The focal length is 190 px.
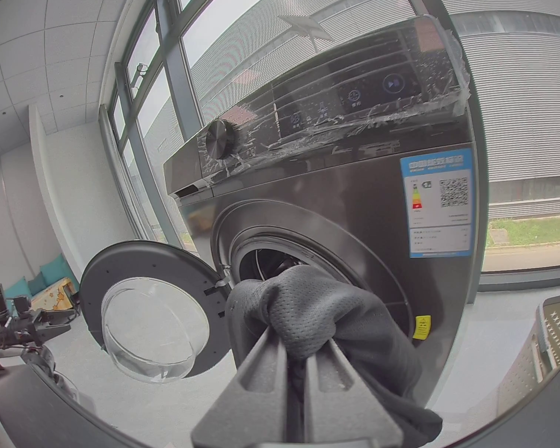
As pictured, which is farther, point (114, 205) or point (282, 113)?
point (114, 205)

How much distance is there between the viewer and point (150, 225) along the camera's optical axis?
3.028 meters

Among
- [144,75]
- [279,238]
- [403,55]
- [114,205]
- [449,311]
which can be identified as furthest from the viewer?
[114,205]

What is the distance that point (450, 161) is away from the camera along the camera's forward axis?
127 millimetres

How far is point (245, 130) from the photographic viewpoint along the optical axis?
240 mm

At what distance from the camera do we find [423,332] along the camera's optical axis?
211 mm

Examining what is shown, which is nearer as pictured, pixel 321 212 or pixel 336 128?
pixel 336 128

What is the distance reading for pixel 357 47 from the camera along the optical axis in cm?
13.0

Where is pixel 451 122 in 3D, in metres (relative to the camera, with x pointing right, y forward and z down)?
(0.142, 0.111, -0.083)

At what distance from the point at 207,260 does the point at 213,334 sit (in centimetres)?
20.6

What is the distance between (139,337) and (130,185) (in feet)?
11.486

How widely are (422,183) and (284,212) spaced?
0.176 meters

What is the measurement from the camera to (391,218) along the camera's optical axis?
7.18 inches

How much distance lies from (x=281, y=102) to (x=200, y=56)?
143.6cm

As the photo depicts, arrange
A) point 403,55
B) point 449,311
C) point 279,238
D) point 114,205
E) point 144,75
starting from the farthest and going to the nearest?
1. point 114,205
2. point 144,75
3. point 279,238
4. point 449,311
5. point 403,55

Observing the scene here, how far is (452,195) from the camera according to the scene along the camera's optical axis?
136mm

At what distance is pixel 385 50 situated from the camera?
0.116 m

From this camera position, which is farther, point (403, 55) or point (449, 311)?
point (449, 311)

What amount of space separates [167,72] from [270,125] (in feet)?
5.029

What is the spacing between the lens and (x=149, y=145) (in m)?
1.947

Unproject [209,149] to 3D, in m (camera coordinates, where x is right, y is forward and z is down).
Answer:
(-0.111, 0.280, -0.115)

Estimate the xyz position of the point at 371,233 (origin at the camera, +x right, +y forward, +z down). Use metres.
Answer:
(0.103, 0.204, 0.011)

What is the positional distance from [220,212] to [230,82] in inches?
41.32
